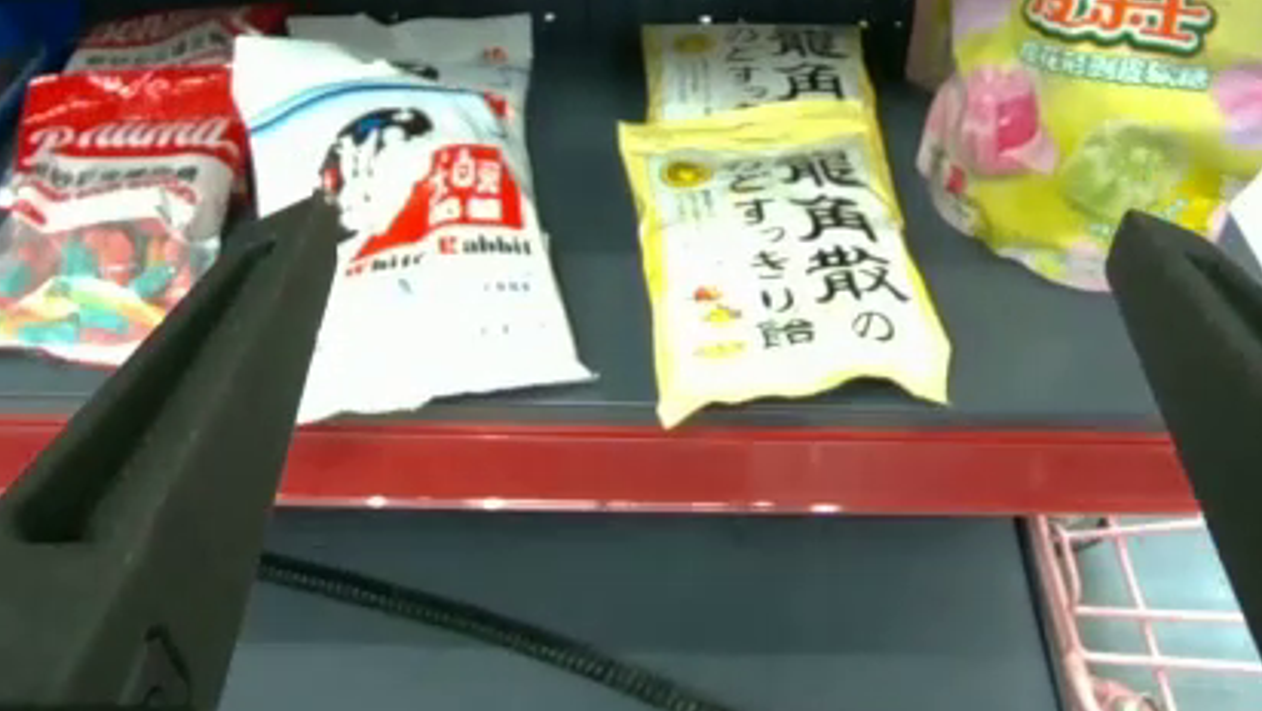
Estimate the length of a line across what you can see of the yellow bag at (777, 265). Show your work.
Real size ≈ 10.4 cm
Endpoints: (647, 284), (904, 247)
Size in the image = √((904 - 647)² + (284 - 247)²) = 260 px
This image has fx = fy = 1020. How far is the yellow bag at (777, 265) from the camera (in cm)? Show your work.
Depth = focal length · real size / size in the image = 1020 · 10.4 / 260 = 40.8 cm
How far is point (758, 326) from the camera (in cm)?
37.7
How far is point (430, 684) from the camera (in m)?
0.61
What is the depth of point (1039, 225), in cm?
41.2
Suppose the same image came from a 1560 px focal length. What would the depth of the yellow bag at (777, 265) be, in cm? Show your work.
Depth = focal length · real size / size in the image = 1560 · 10.4 / 260 = 62.4 cm
